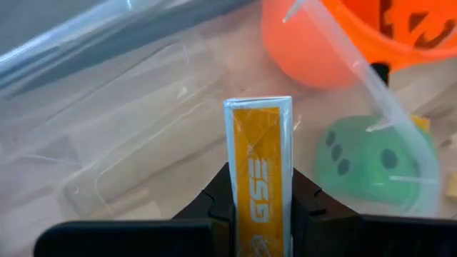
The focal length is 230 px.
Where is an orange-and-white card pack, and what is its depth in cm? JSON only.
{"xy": [259, 129], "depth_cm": 6.8}
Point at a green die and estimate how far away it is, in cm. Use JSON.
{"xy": [364, 160], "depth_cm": 20.3}
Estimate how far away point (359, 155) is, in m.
0.21
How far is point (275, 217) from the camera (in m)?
0.07
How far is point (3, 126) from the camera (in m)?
0.23
